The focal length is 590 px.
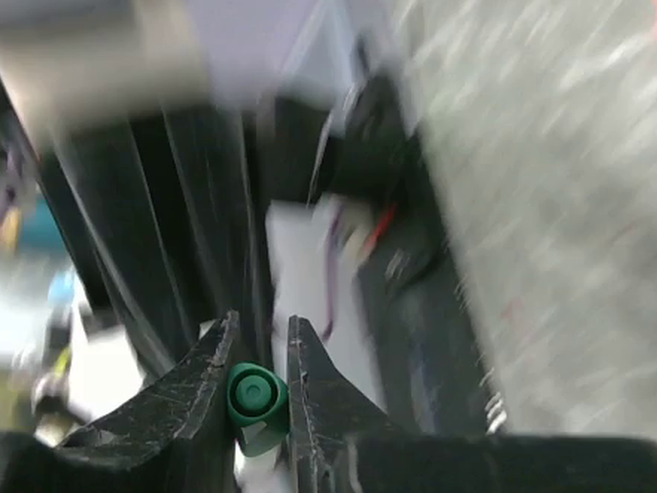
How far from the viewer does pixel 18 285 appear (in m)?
2.28

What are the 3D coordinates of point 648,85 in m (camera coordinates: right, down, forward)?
(0.155, -0.078, 0.296)

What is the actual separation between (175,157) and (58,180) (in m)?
0.04

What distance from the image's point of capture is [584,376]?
30.9 centimetres

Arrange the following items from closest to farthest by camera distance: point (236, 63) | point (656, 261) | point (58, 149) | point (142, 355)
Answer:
point (58, 149)
point (142, 355)
point (656, 261)
point (236, 63)

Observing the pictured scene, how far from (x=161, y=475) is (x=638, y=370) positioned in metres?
0.28

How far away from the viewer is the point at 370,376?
19.11 inches

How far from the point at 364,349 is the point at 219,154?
0.35m

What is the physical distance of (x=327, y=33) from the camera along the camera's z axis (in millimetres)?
654

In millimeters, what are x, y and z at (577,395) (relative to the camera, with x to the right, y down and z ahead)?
(129, 78, 312)

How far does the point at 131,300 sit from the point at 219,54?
61.8 cm

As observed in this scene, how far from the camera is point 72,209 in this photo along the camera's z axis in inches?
7.05

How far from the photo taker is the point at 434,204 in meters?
0.44

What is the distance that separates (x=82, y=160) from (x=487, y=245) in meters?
0.28

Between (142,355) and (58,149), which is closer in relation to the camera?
(58,149)

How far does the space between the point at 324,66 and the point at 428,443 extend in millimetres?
650

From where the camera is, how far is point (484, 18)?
1.362ft

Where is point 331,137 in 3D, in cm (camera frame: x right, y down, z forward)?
(0.2, -8.3, 44.9)

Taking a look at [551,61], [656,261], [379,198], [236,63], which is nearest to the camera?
[656,261]

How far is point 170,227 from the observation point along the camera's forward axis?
0.575 ft

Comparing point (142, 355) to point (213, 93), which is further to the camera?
point (142, 355)

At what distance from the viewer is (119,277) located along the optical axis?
0.562ft

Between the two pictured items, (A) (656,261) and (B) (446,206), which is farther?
(B) (446,206)
